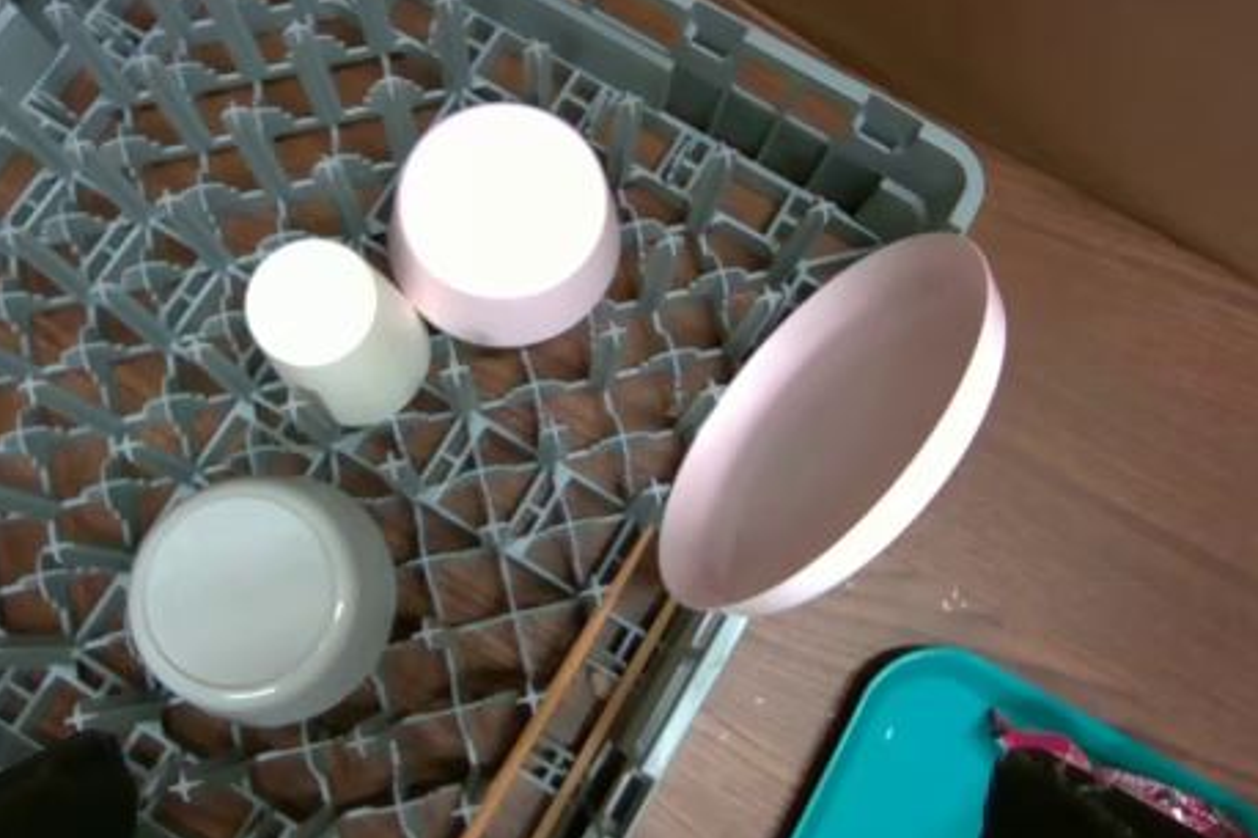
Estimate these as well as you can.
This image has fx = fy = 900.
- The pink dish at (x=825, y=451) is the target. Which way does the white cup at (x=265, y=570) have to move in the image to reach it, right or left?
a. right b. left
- a.
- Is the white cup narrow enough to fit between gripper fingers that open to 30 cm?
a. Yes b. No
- a.
